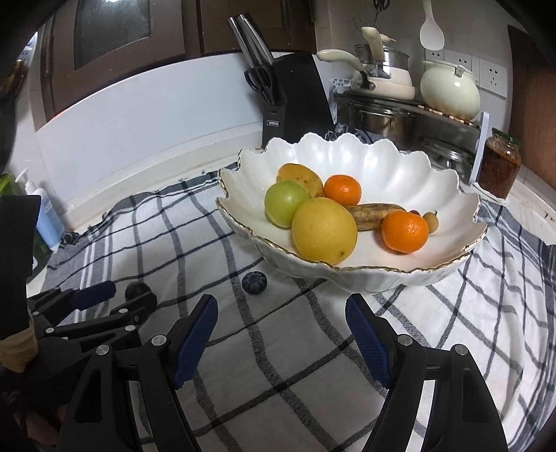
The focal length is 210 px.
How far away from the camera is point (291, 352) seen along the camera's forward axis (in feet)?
0.46

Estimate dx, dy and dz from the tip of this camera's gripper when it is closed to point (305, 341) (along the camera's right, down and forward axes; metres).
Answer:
(0.017, 0.039, 0.017)

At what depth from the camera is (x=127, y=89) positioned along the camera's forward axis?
0.844 feet

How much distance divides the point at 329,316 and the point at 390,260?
0.08 m

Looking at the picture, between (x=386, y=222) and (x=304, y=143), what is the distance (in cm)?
19.1

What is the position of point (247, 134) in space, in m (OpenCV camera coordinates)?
(-0.079, -0.247, 0.459)

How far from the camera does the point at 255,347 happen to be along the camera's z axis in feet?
0.47

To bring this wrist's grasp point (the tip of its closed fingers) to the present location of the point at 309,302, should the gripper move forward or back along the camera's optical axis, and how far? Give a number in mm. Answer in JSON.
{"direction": "forward", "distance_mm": 42}

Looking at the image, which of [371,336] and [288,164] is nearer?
[371,336]

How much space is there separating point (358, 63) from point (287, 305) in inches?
19.46

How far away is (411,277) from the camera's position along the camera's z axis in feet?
0.37

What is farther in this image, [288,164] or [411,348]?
[288,164]

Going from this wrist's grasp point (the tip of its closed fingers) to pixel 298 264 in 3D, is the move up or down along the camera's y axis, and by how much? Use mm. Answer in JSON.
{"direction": "up", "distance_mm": 22}

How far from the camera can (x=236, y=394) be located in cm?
11.6

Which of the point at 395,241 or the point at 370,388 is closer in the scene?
the point at 370,388

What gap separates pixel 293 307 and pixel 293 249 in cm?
5.7

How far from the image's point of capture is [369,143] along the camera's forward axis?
42.1cm

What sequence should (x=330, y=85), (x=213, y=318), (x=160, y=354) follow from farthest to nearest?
1. (x=330, y=85)
2. (x=213, y=318)
3. (x=160, y=354)

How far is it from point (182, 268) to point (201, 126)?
0.34 m

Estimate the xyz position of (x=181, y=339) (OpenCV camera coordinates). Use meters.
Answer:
(-0.040, 0.041, 0.074)

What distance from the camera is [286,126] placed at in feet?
1.28

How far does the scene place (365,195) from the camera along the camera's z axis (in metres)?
0.28

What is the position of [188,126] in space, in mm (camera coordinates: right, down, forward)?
(-200, -242, 384)

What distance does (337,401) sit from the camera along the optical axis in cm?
10.8

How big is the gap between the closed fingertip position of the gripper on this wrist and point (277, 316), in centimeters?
4.2

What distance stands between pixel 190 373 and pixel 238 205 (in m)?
0.16

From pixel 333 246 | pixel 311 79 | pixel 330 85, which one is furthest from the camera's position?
pixel 330 85
